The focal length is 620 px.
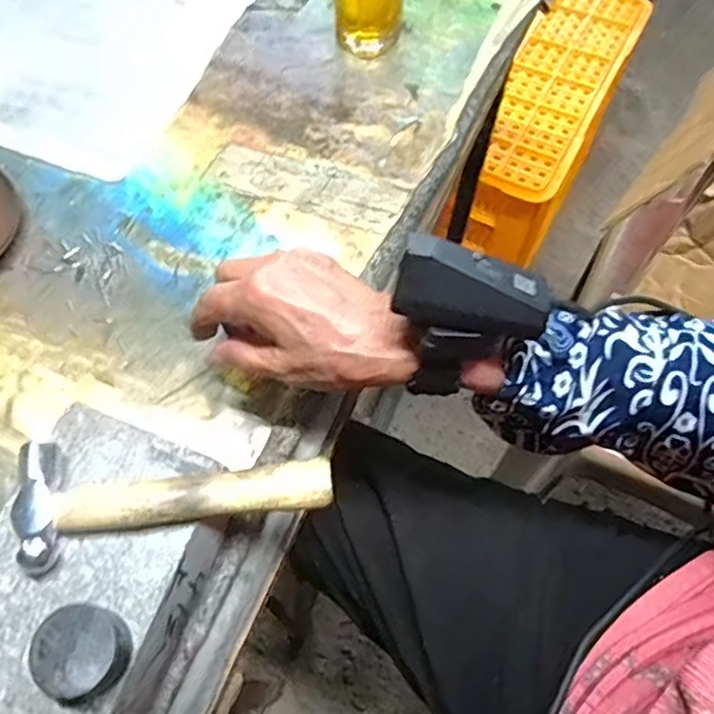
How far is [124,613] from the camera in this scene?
0.269 metres

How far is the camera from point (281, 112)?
20.30 inches

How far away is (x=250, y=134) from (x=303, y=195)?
0.248ft

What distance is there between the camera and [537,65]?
1.018 m

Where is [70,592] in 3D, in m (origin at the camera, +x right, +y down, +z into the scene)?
(-0.135, 0.111, 0.274)

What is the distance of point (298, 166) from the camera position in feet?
1.601

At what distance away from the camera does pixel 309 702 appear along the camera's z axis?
0.780 metres

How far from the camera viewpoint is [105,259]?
1.452 feet

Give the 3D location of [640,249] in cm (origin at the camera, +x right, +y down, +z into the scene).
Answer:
(28.5, -10.5, 65.6)

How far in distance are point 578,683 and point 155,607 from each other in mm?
230

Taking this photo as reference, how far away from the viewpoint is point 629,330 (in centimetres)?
31.5

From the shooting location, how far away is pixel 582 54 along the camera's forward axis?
1.031m

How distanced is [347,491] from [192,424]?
12.4 cm

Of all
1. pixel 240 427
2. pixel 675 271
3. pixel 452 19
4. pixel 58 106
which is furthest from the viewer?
pixel 452 19

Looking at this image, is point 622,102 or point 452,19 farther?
point 622,102

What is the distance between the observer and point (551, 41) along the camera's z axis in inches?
41.23

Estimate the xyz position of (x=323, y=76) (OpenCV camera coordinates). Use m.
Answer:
(-0.030, -0.231, 0.537)

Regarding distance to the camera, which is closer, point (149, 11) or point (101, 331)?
point (101, 331)

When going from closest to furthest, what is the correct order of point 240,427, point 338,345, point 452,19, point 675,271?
point 338,345 → point 240,427 → point 675,271 → point 452,19

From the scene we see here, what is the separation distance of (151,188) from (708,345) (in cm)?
38.4

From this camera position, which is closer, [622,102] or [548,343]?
[548,343]

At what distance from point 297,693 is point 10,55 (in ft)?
2.569

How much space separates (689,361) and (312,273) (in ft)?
0.613
